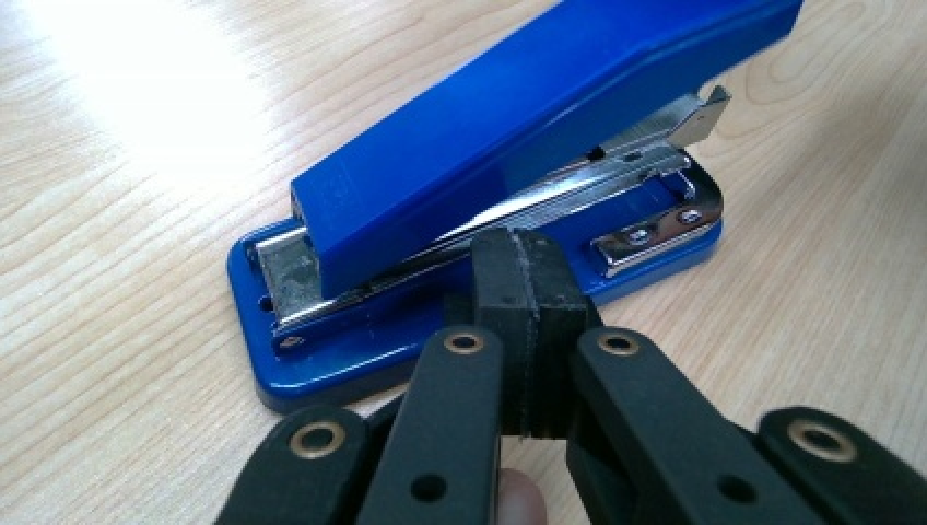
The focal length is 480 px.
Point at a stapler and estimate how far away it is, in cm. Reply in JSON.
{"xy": [493, 121], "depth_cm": 8.9}
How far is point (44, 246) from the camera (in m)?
0.128
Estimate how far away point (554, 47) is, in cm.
9.1
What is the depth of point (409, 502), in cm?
3.6
